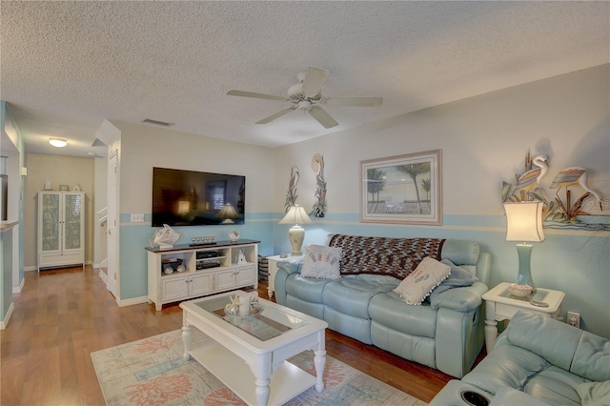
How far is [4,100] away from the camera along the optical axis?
302 cm

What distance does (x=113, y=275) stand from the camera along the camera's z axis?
418 centimetres

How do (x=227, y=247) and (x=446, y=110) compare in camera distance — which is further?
(x=227, y=247)

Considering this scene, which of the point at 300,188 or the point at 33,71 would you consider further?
the point at 300,188

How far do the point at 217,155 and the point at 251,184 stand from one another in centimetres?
77

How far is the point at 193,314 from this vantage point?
2.40 meters

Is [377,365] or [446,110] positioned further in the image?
[446,110]

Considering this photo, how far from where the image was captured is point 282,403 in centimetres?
183

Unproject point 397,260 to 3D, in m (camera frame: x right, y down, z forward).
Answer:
(0.98, 0.61, 3.08)

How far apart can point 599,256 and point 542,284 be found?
454 millimetres

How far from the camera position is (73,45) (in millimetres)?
2033

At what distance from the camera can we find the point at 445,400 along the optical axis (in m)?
1.28

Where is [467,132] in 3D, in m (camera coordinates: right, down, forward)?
(1.69, -0.73, 3.03)

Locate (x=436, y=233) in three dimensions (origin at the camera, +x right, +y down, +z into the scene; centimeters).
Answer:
(147, 34, 326)

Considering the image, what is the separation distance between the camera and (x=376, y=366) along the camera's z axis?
7.86 feet

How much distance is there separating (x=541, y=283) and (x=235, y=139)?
169 inches

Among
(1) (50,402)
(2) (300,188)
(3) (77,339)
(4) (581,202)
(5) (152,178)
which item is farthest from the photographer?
(2) (300,188)

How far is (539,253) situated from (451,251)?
70 cm

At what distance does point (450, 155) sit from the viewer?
315 cm

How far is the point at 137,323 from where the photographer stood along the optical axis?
325cm

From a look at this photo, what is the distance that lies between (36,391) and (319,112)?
295cm

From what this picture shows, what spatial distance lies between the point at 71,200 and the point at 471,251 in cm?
718

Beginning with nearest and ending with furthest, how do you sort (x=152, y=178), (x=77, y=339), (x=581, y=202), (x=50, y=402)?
(x=50, y=402) → (x=581, y=202) → (x=77, y=339) → (x=152, y=178)
